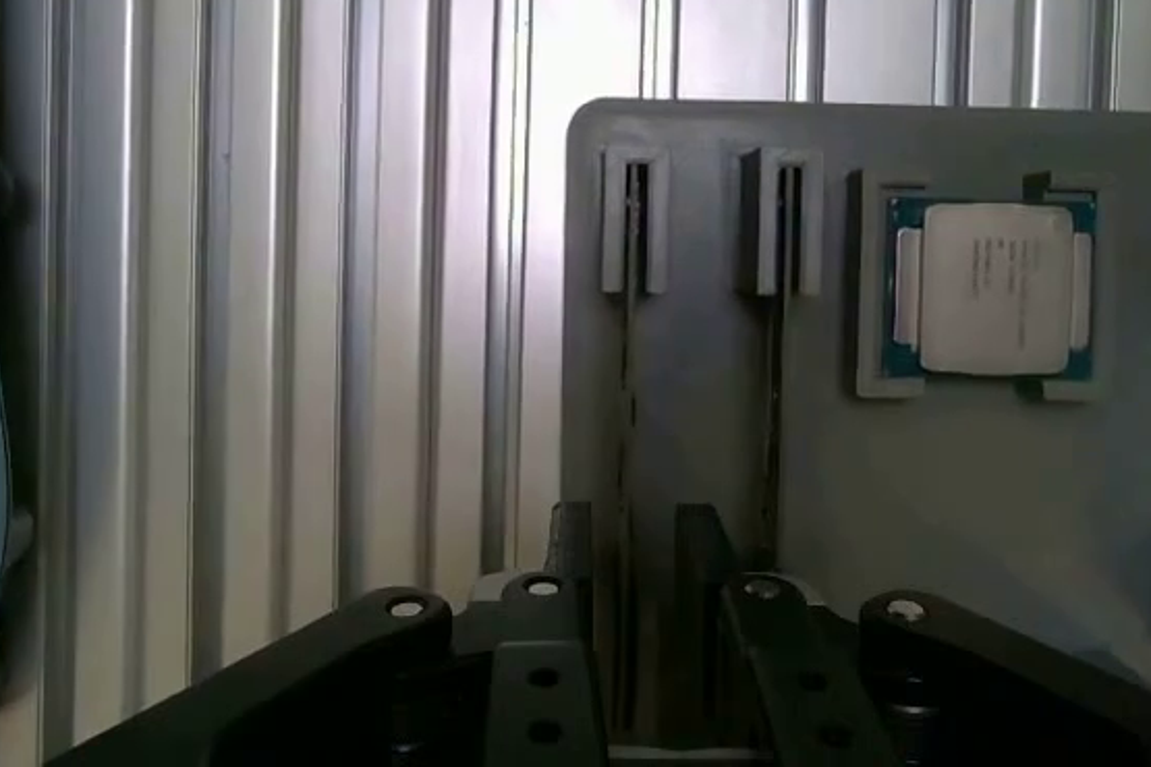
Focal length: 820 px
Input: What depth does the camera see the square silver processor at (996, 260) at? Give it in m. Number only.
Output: 0.200
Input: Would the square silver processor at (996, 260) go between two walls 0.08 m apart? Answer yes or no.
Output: Yes
